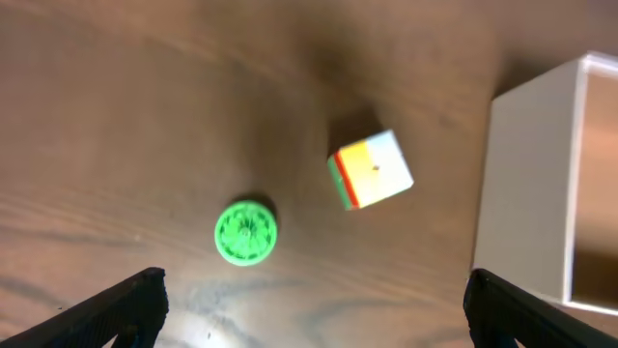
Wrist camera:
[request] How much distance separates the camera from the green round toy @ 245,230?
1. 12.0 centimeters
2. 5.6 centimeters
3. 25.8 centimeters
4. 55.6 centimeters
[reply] 3
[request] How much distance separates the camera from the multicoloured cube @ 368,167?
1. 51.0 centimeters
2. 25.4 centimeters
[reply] 2
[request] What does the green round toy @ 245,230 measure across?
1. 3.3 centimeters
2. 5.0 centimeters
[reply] 2
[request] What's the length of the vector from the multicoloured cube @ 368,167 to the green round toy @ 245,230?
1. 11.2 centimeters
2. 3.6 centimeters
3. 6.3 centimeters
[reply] 1
